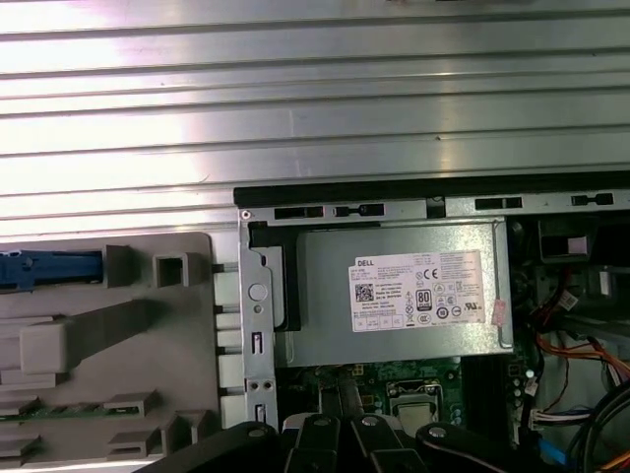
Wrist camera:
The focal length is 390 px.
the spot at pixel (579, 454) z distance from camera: 0.307 m
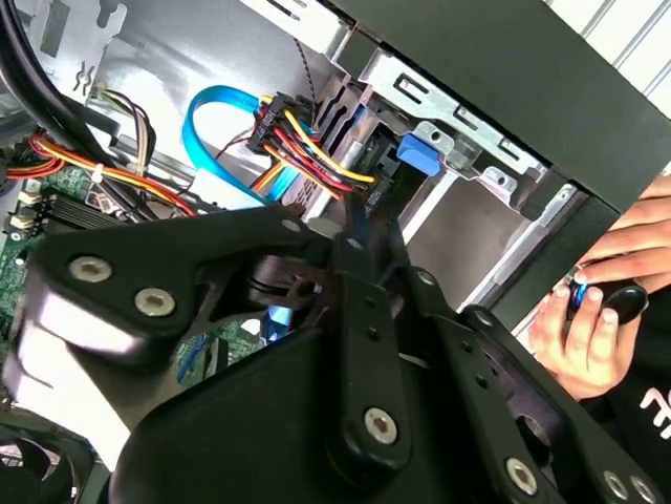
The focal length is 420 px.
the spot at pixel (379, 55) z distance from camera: 0.130 m
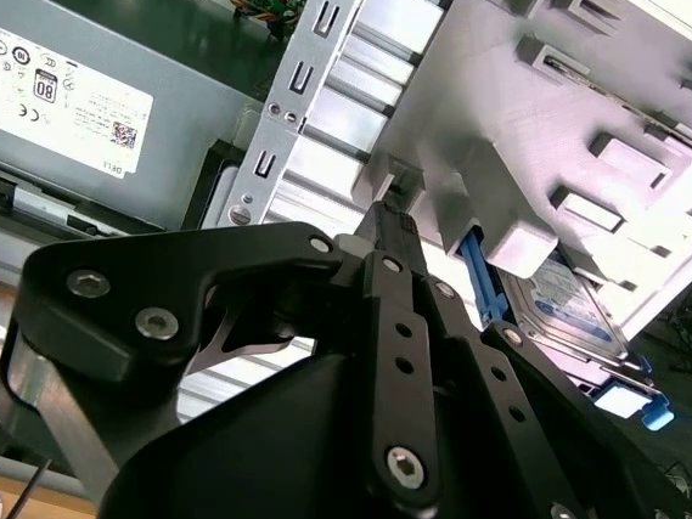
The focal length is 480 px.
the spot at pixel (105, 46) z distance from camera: 0.188 m
